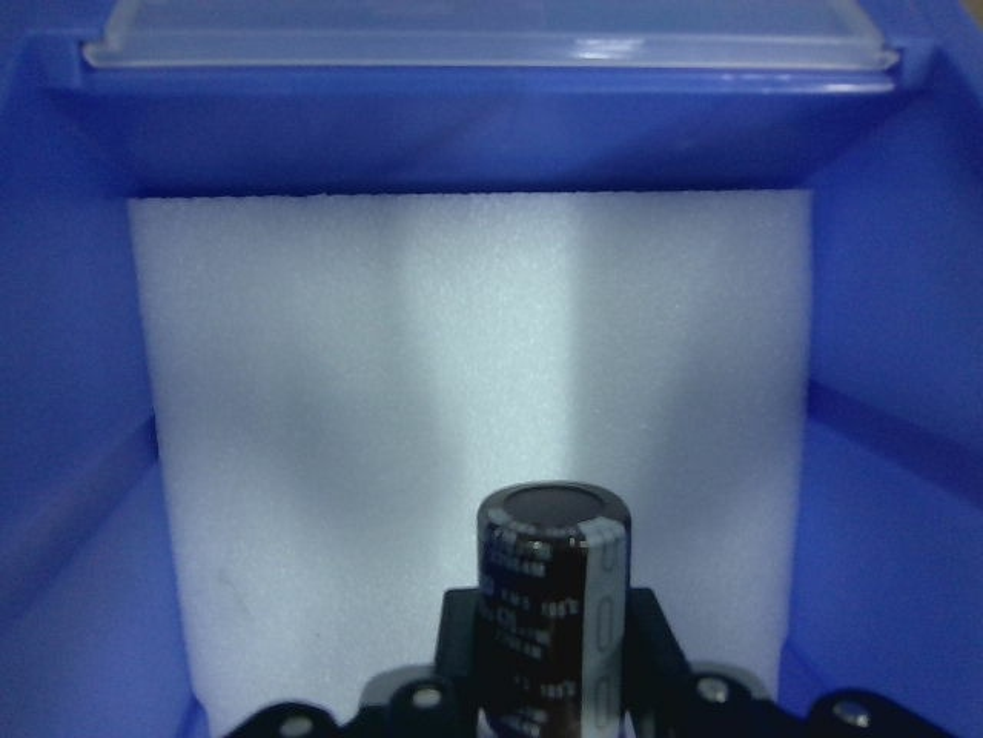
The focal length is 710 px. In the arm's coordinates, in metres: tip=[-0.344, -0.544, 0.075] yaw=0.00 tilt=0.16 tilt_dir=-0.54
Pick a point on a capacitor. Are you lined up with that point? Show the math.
Capacitor: pixel (555, 538)
Going straight down, the gripper lands at: (548, 631)
Offset right in the image ≈ -0.003 m
Offset up in the image ≈ 0.031 m
Image right, in the arm's axes = (cos(yaw), sin(yaw)) = (cos(0.00), sin(0.00)) = (1.000, 0.000)
Image up, in the arm's axes = (-sin(yaw), cos(yaw)) = (0.000, 1.000)
Move = offset right × image right + offset up × image up = -0.003 × (1.000, 0.000) + 0.031 × (0.000, 1.000) = (-0.003, 0.031) m
Target = tip + move = (-0.344, -0.544) + (-0.003, 0.031) = (-0.347, -0.513) m
Distance to move = √((-0.003)² + 0.031²) = 0.031 m
Lined up (within 0.02 m)? 0.031 ≥ 0.02, so no
